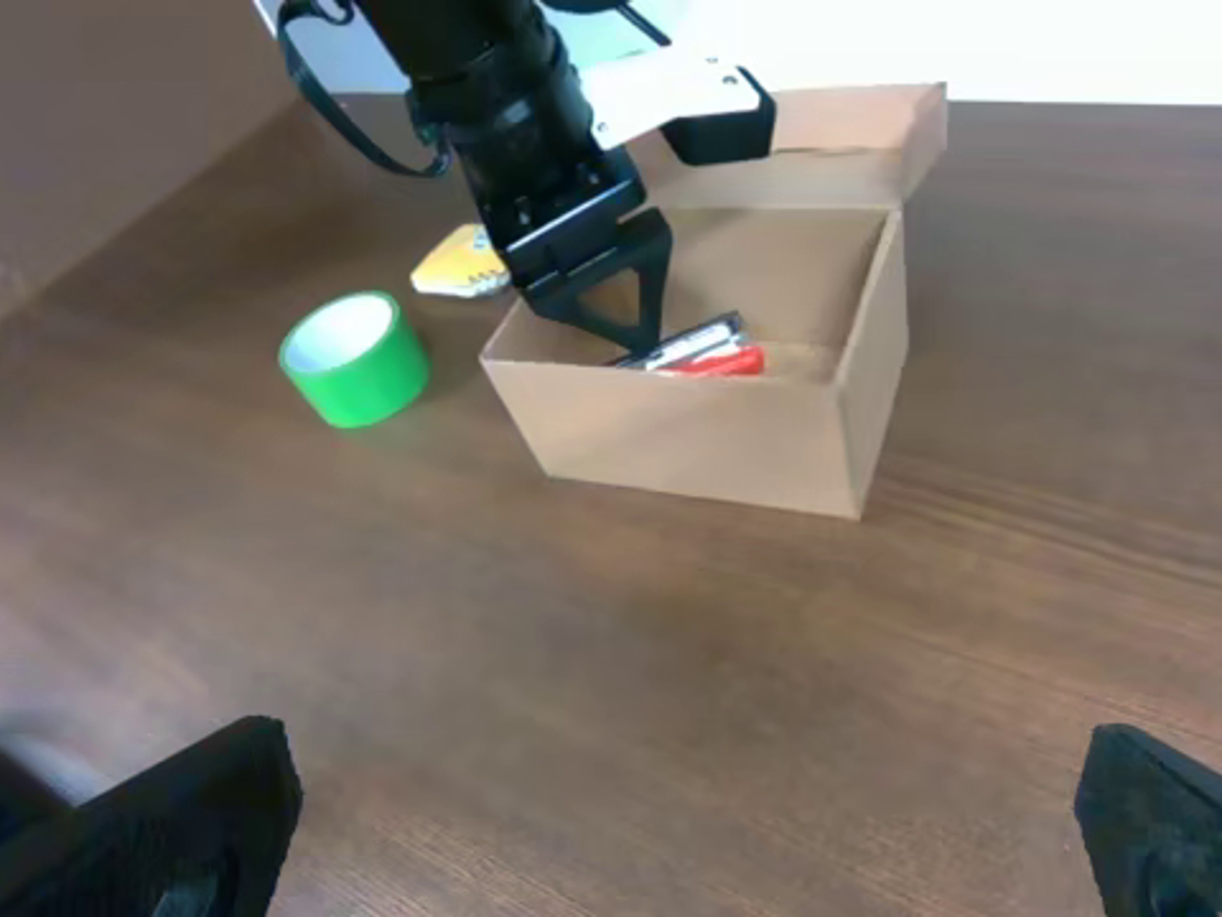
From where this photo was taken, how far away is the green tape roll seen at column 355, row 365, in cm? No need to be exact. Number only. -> 55
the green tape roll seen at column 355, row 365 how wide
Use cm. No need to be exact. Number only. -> 8
